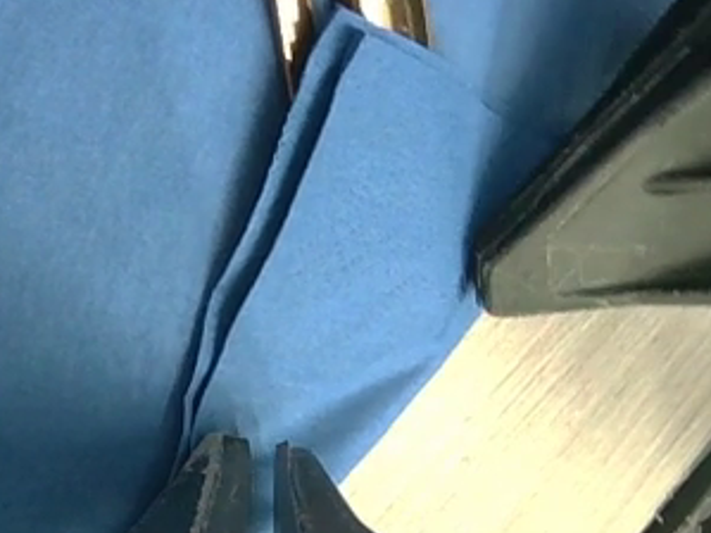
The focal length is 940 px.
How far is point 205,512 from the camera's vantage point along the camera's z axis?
10.5cm

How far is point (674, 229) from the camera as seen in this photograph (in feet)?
0.597

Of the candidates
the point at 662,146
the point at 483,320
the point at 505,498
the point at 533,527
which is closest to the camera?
the point at 662,146

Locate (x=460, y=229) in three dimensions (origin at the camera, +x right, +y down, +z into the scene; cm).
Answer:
(2.0, -0.7, 18.1)

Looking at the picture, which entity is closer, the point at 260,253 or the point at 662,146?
the point at 260,253

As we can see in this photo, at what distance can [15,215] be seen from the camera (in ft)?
0.358

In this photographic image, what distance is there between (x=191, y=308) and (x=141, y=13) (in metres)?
0.043

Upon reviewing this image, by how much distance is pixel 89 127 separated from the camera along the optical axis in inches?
4.47

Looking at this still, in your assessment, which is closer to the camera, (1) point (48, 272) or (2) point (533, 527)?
(1) point (48, 272)

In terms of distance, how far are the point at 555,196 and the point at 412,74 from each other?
0.041 m

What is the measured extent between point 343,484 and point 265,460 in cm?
3.1

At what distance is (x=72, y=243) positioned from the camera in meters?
0.117

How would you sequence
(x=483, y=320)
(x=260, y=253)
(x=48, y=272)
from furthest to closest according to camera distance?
(x=483, y=320), (x=260, y=253), (x=48, y=272)

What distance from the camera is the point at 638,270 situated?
18.6 cm

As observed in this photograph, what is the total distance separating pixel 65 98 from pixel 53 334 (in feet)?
0.099

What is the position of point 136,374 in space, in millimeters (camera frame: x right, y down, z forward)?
(-32, 16, 132)

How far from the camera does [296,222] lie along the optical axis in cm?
14.6

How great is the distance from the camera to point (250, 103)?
0.438ft

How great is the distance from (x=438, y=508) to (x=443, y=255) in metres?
0.073

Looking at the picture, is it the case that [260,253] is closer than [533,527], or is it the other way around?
[260,253]

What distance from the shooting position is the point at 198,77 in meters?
0.125

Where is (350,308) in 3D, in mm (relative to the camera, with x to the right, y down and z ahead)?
(-1, 7, 162)
